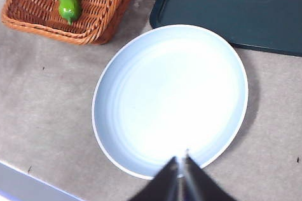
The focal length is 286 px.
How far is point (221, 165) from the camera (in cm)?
32.1
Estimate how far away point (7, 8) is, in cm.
41.1
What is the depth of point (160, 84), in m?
0.378
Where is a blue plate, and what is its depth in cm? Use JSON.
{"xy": [131, 90], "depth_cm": 38.9}
